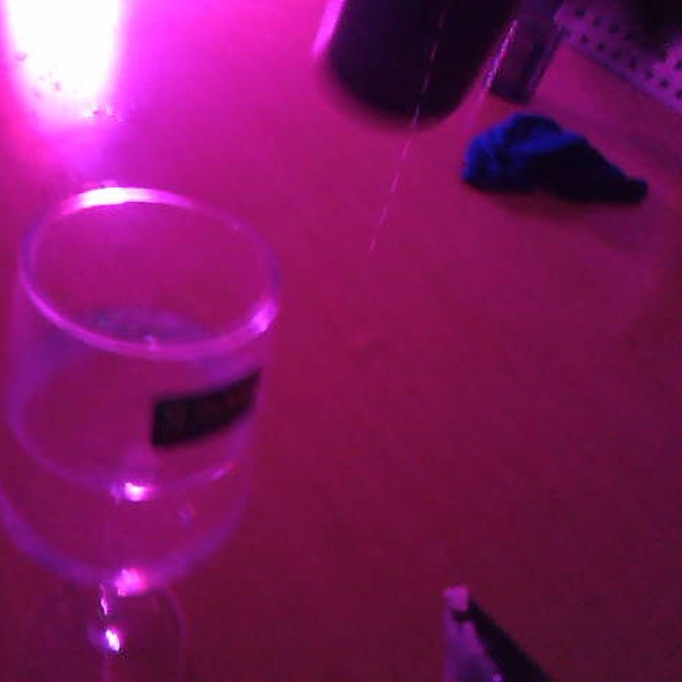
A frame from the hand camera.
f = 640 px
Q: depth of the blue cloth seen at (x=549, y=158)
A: 68.4 centimetres.
